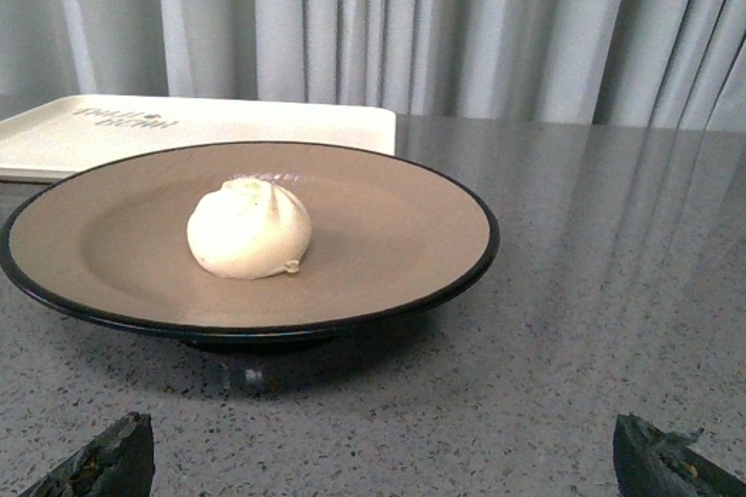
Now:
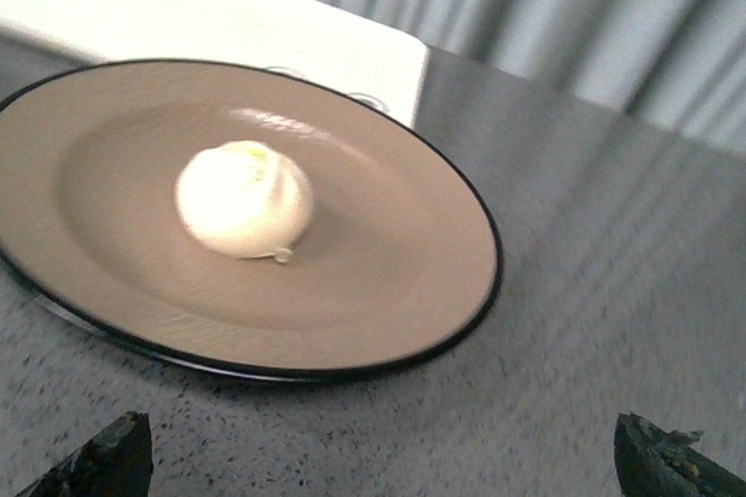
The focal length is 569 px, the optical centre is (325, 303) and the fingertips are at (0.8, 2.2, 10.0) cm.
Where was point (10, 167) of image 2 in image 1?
[40, 241]
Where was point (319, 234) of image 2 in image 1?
[324, 249]
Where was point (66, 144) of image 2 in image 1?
[85, 223]
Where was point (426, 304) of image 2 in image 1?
[431, 270]
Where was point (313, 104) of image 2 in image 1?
[297, 157]
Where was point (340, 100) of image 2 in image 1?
[320, 148]
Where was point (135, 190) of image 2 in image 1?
[152, 248]
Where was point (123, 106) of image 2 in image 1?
[130, 190]
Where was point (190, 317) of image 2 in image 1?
[215, 314]
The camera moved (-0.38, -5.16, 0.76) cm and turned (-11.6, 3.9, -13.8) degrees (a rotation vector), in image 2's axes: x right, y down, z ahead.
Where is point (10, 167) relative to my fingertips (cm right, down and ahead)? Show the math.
Same point in image 1: (40, 241)
Lens distortion: small
Without the rotation = (40, 241) rotated by (11.6, -3.9, 13.8) degrees = (12, 37)
Parallax in y = 37 - 167 = -130 px
Pixels from centre = 37 - 303 = -266 px
Depth = (focal length × move down - pixels from centre × move ahead) / parallax = (569 × (-5.16) - (-266) × 0.76) / (-130) = (-2936.04 - (-202.16)) / (-130) = -2733.88 / (-130) = 21.0 cm
Right of the camera = (x - centre x) × depth / focal length = (10 - 325) × 21.0 / 569 = -11.6 cm
Down from the camera = (y - centre y) × depth / focal length = (167 - 303) × 21.0 / 569 = -5.0 cm
Offset = (right, down, depth) - fingertips = (-11.6, -5.0, 21.0) - (0.8, 2.2, 10.0) = (-12.4, -7.2, 11.0) cm
Between the fingers? no
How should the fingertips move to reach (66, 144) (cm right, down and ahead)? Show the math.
Same point in image 1: (85, 223)
Lens distortion: small
Without the rotation = (85, 223) rotated by (11.6, -3.9, 13.8) degrees = (65, 30)
Parallax in y = 30 - 144 = -114 px
Pixels from centre = 30 - 303 = -273 px
Depth = (focal length × move down - pixels from centre × move ahead) / parallax = (569 × (-5.16) - (-273) × 0.76) / (-114) = (-2936.04 - (-207.48)) / (-114) = -2728.56 / (-114) = 23.9 cm
Right of the camera = (x - centre x) × depth / focal length = (66 - 325) × 23.9 / 569 = -10.9 cm
Down from the camera = (y - centre y) × depth / focal length = (144 - 303) × 23.9 / 569 = -6.7 cm
Offset = (right, down, depth) - fingertips = (-10.9, -6.7, 23.9) - (0.8, 2.2, 10.0) = (-11.7, -8.9, 13.9) cm
Between the fingers? no
